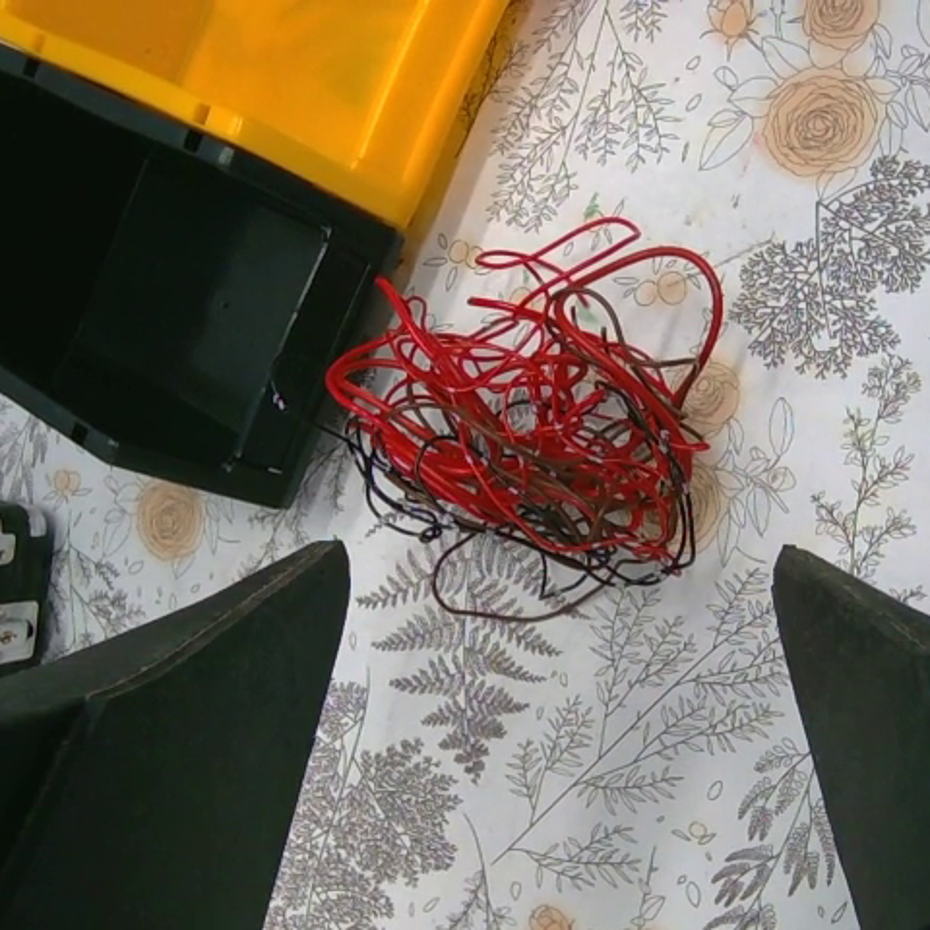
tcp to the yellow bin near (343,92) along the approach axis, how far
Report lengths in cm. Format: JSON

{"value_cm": 25.8}

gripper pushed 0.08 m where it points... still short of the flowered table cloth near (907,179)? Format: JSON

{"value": true}

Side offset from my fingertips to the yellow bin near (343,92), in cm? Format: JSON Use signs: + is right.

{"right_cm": -9.9}

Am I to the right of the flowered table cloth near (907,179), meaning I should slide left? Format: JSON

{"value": false}

